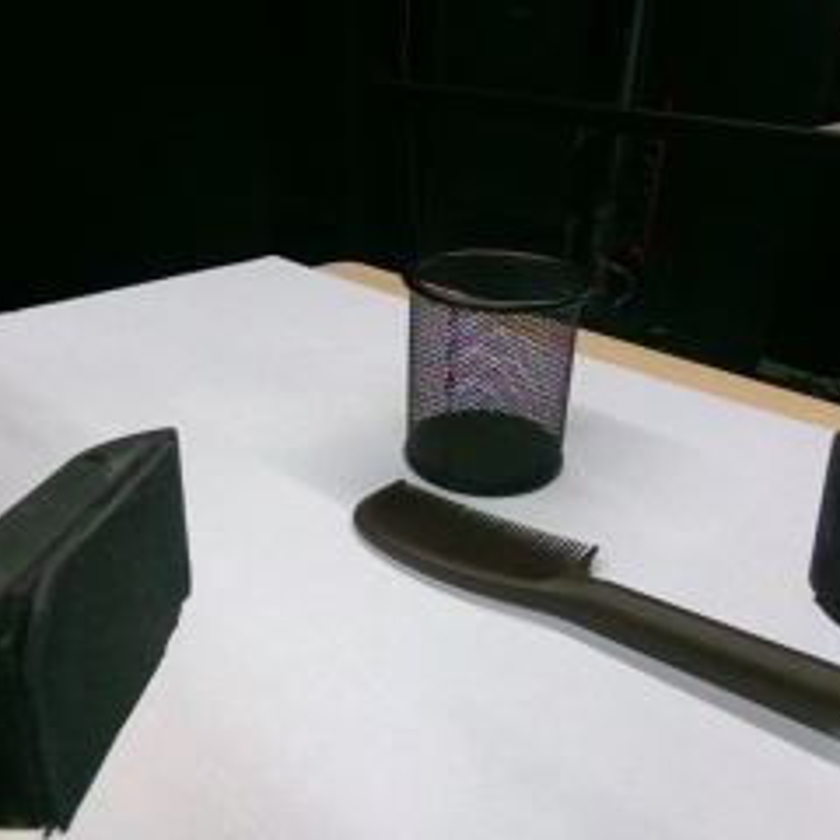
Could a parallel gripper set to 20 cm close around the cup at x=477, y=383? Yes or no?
yes
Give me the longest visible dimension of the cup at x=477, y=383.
12.3 cm
